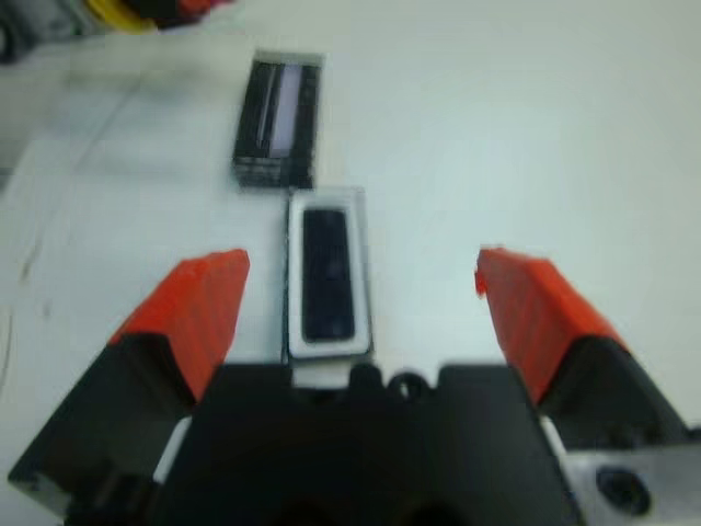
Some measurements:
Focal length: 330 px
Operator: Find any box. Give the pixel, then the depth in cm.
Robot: (294, 287), 17.9 cm
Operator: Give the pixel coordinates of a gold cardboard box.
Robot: I don't see the gold cardboard box anywhere in the frame.
